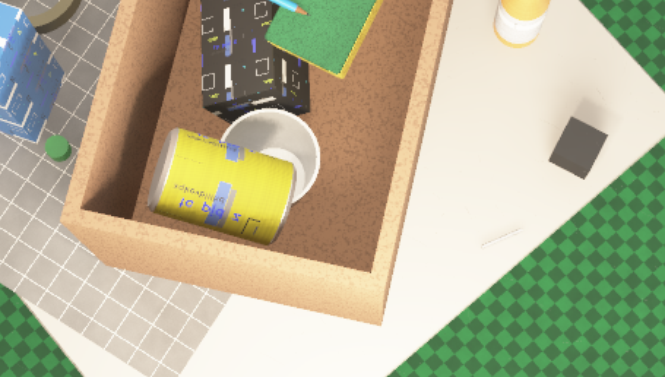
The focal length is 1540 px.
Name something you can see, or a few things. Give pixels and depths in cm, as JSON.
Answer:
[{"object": "block", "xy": [578, 148], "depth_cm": 141.1}, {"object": "sponge", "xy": [332, 0], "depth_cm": 132.3}]

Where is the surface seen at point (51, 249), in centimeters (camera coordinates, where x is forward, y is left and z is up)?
(144.1, 25.9, -5.6)

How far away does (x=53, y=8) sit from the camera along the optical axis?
1.46 metres

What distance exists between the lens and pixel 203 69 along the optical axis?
4.577 feet

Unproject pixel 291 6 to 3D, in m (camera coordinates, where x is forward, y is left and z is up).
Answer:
(1.316, 0.035, 0.155)

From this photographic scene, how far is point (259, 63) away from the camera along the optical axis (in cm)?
136.6

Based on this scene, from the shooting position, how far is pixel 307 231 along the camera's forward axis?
4.712 ft

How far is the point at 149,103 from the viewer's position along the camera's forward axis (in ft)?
4.61

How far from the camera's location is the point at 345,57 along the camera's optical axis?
51.94 inches

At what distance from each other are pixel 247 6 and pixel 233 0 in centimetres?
1.8

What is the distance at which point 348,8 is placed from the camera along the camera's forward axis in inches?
52.00

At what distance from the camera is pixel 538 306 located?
229.5 cm
